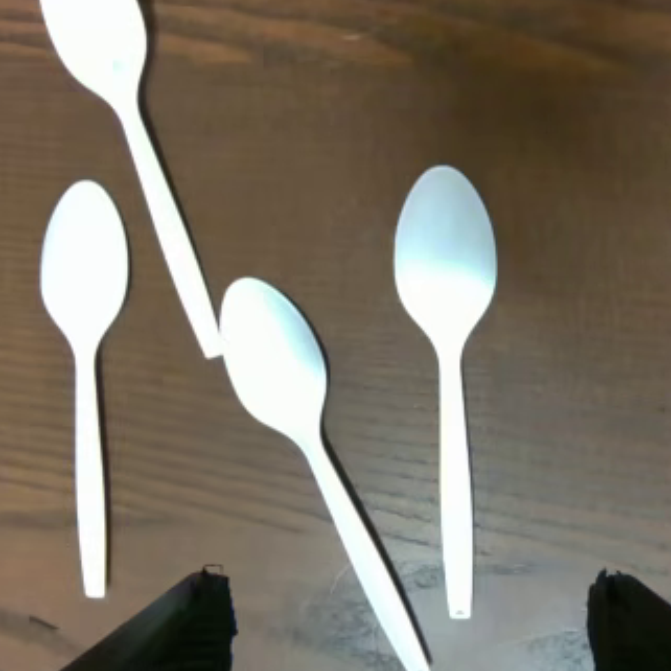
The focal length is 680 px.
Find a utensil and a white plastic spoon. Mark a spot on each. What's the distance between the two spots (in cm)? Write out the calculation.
Utensil: pixel (446, 235), depth ~ 25.0 cm
White plastic spoon: pixel (84, 264), depth ~ 27.0 cm
Difference in the image plane ~ 14.3 cm
Depth difference = 27.0 - 25.0 = 2.0 cm
Straight-line distance = sqrt(difference in the image plane**2 + depth difference**2) = sqrt(14.3**2 + 2.0**2) = 14.4 cm
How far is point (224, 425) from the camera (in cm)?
26.9
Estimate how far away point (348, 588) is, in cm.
26.7
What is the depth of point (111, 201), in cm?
26.7
